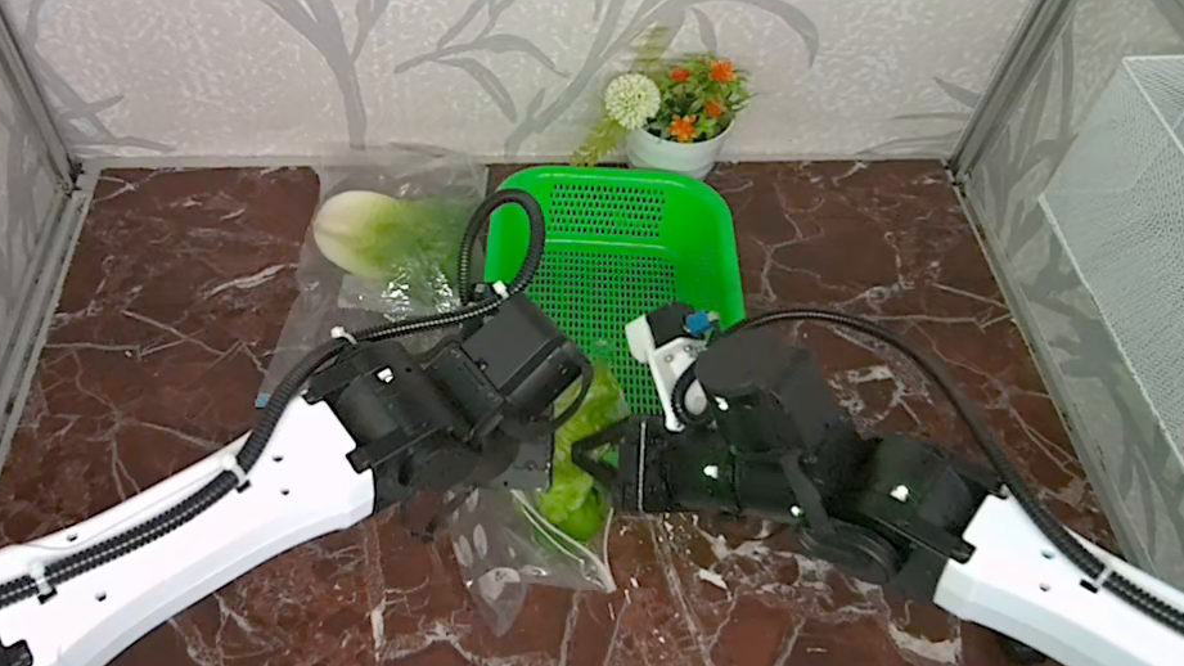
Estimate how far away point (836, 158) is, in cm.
125.0
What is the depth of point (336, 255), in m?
1.08
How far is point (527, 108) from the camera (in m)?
1.21
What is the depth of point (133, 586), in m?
0.43
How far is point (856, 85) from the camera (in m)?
1.19
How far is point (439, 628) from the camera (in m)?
0.86
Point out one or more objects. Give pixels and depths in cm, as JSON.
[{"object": "potted flower plant", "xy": [675, 118], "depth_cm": 110.1}]
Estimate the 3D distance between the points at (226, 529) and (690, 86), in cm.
79.4
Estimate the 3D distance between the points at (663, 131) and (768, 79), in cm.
17.3
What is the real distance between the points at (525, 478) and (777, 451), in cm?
17.8
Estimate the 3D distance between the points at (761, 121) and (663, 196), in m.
0.23
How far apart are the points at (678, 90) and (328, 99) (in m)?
0.43
